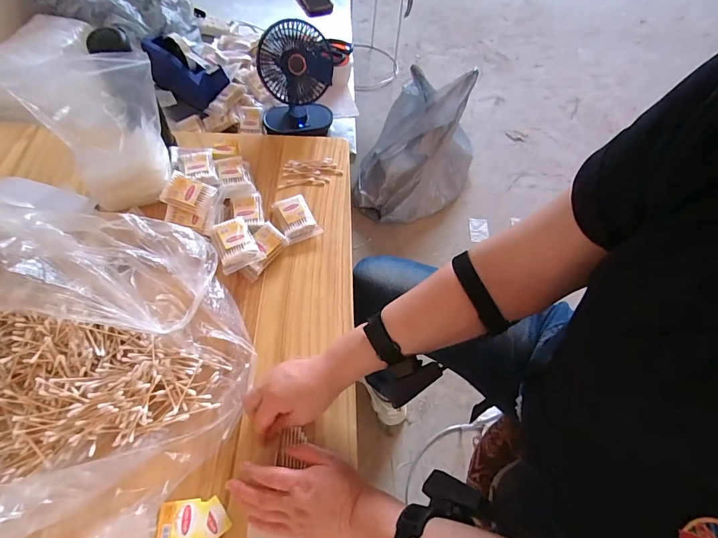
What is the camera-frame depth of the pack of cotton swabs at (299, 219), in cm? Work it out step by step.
Edges: (283, 199), (305, 239)
Physical size across the view ≈ 8.0 cm
Size in the image = √((305 - 283)² + (239 - 199)²) = 46 px
Focal length ≈ 380 px
Depth = focal length × physical size / size in the image = 380 × 8.0 / 46 = 66.1 cm
